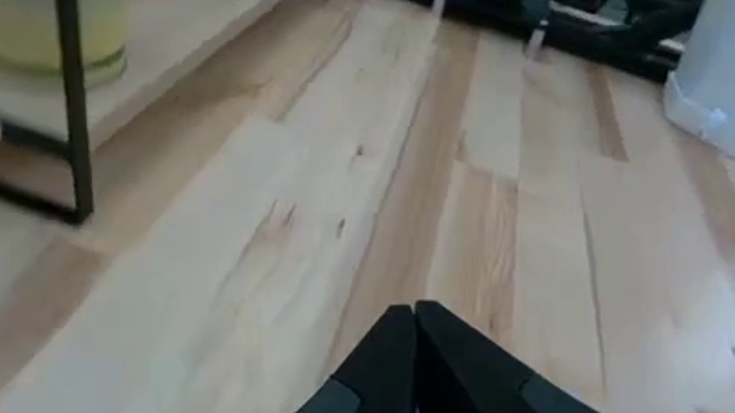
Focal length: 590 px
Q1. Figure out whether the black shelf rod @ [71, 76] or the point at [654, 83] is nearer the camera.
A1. It looks like the black shelf rod @ [71, 76] is nearer.

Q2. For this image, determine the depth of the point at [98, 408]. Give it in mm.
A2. 195 mm from the camera.

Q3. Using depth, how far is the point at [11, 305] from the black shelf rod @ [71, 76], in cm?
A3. Approximately 9.0 cm.

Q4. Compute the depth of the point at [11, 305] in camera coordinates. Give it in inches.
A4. I'd say 8.6 in.

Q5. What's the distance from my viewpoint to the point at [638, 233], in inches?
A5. About 14.6 in from the camera.

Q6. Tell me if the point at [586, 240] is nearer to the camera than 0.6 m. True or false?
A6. true

